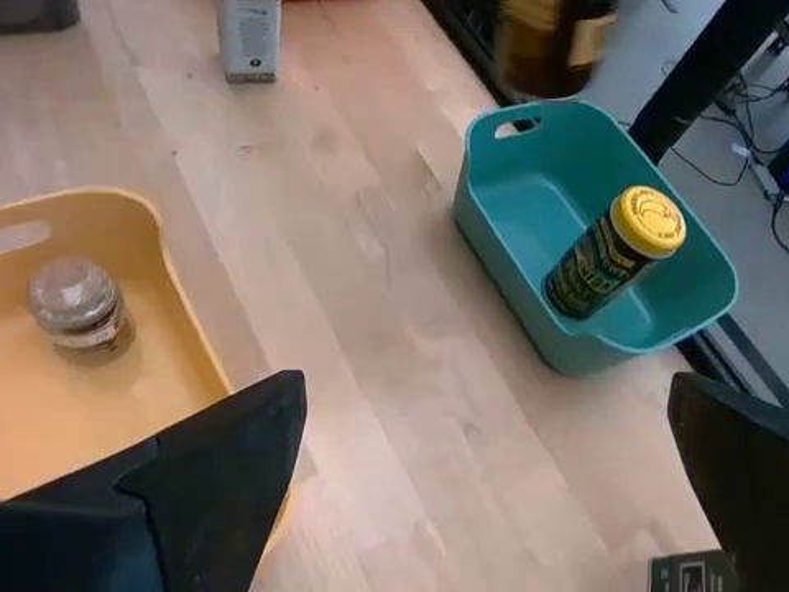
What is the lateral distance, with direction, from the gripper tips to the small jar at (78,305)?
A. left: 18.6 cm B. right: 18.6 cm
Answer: A. left: 18.6 cm
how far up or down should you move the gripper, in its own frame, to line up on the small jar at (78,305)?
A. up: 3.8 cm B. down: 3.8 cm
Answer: B. down: 3.8 cm
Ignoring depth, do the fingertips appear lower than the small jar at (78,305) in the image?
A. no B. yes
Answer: B. yes
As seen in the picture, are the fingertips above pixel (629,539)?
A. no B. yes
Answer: B. yes
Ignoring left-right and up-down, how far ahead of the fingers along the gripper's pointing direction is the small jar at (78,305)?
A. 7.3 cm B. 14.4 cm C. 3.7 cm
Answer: B. 14.4 cm
